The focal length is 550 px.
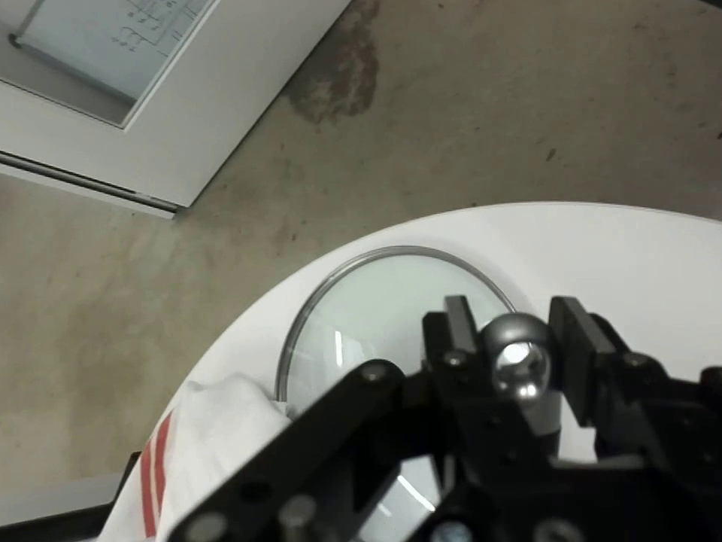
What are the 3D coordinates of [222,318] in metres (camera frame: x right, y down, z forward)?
(-0.427, 0.147, 1.765)

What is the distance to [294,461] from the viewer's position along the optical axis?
0.310 feet

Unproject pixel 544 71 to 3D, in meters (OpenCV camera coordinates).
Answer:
(0.428, -0.466, 1.254)

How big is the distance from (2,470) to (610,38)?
271.6cm

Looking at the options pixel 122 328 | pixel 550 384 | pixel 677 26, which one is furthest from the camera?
pixel 122 328

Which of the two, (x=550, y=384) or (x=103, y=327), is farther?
(x=103, y=327)

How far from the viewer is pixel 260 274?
169.6cm

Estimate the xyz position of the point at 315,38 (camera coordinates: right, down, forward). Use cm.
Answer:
(-13.5, -70.6, 169.1)

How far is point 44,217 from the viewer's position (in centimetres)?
254.7

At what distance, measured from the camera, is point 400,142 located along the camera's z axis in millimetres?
1466

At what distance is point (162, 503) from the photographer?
0.544 metres

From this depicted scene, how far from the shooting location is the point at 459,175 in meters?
1.343

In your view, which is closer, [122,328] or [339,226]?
[339,226]

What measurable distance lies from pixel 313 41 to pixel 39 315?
1657 millimetres

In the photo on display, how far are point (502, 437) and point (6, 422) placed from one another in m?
2.865

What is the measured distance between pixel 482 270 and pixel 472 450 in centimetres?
35.4

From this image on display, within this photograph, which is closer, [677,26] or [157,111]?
[677,26]

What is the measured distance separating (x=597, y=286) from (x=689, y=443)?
0.311 meters

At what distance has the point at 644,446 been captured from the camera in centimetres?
9.9

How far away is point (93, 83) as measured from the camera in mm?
1631

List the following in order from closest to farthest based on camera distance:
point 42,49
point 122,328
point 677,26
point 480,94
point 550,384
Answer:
point 550,384
point 677,26
point 480,94
point 42,49
point 122,328

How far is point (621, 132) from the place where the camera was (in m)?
1.125

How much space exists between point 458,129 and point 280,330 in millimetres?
968
